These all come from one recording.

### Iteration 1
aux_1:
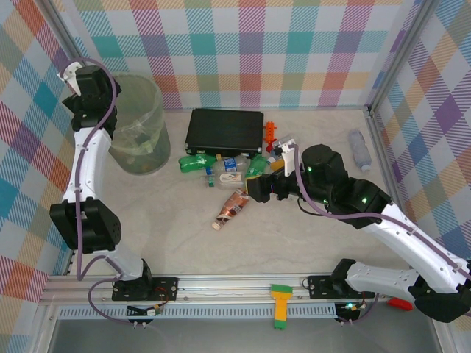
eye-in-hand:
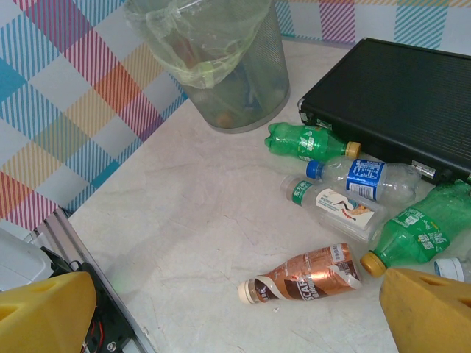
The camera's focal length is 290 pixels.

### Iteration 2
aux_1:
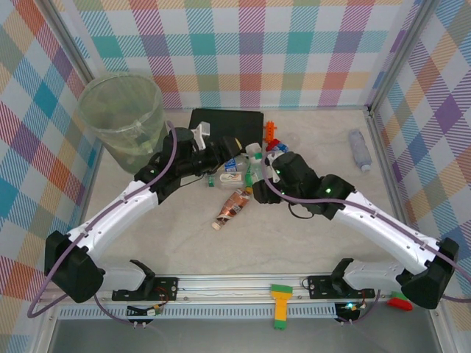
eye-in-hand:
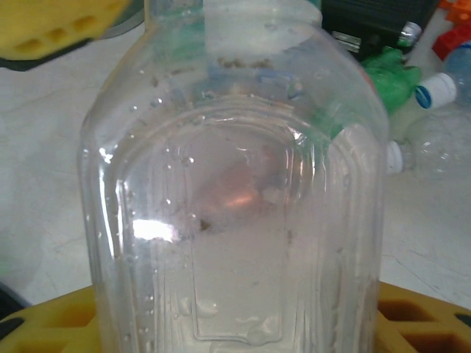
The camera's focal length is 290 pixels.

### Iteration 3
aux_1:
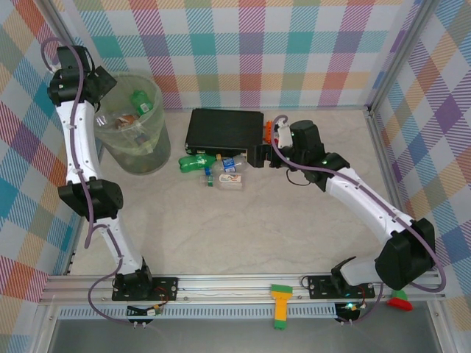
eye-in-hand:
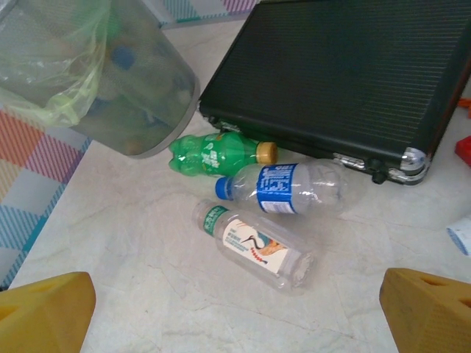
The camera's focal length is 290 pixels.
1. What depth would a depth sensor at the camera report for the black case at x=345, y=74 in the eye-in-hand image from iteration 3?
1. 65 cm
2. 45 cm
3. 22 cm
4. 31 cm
4
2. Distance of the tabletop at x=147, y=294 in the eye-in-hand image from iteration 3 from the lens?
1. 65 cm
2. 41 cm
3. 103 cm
2
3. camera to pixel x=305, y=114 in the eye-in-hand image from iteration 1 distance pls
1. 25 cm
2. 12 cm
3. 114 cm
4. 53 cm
4
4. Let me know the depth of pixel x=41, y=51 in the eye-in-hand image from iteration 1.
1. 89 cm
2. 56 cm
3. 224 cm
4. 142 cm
2
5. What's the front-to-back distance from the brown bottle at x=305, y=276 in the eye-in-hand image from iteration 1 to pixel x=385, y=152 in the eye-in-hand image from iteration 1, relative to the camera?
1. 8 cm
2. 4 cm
1
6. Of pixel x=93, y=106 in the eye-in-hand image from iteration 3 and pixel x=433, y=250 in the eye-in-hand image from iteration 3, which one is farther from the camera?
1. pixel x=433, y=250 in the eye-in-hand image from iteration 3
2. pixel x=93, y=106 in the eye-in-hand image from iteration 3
2
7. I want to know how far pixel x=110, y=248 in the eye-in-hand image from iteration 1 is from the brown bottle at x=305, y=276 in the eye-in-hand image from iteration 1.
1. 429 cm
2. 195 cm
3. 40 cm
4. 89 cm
3
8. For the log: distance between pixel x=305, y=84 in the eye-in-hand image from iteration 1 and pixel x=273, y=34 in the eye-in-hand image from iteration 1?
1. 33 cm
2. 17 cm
2
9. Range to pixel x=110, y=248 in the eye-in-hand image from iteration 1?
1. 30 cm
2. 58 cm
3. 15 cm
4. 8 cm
2
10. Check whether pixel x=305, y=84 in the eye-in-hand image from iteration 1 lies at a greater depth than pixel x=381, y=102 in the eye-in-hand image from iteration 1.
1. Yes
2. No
1
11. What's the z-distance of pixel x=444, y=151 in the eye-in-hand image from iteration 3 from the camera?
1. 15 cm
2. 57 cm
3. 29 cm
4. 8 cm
3
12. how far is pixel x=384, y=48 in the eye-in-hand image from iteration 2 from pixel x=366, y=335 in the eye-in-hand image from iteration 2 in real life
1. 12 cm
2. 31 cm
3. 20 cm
2
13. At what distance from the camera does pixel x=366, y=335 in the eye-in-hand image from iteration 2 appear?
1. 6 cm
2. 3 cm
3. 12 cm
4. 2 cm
1
